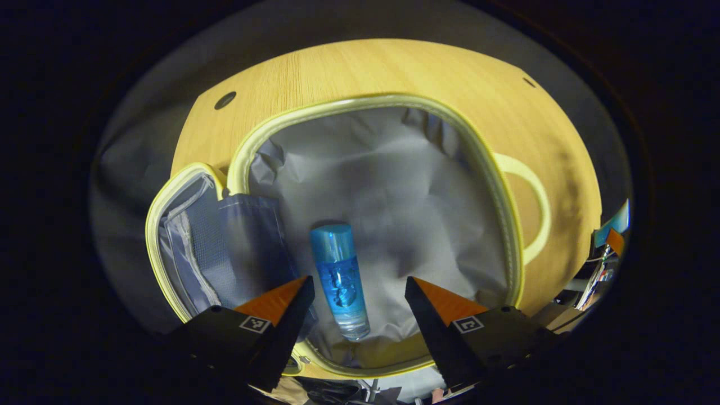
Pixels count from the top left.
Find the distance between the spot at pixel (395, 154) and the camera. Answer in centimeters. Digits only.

19.6

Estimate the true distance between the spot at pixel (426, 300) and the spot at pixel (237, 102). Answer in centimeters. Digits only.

48.1

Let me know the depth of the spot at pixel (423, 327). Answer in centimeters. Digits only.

9.0

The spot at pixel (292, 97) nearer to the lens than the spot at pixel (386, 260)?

no

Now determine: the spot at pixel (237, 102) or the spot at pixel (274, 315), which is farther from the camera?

spot at pixel (237, 102)

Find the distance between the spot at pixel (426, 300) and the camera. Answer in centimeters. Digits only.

10.1

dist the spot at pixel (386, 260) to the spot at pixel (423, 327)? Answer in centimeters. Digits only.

10.1

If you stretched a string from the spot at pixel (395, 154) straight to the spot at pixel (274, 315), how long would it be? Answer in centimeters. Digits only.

20.3

